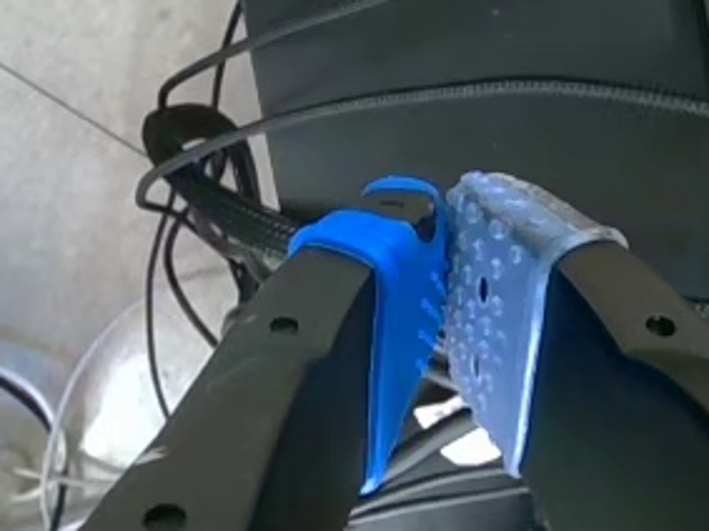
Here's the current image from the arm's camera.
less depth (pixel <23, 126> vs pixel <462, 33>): Pixel <462, 33>
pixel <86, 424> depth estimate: 915 mm
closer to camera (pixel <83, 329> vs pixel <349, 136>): Pixel <349, 136>
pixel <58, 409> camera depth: 910 mm
